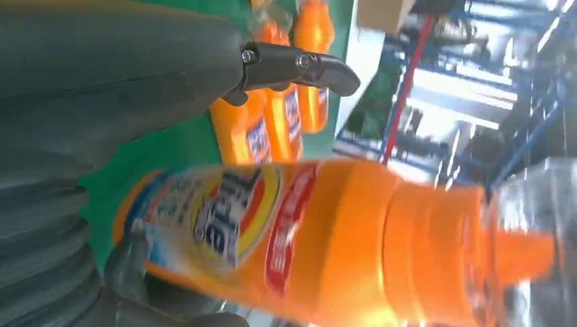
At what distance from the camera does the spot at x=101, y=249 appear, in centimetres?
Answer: The camera is 30.9 centimetres from the spot at x=101, y=249.
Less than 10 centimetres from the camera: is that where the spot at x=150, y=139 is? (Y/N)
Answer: N
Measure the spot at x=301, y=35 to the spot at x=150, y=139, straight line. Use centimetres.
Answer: The distance is about 31.7 centimetres.
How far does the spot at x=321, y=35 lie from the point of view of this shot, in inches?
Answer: The depth is 19.7 inches.
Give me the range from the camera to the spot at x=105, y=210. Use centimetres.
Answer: I'd say 30.0 centimetres.
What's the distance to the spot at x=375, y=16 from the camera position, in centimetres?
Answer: About 80.3 centimetres from the camera.
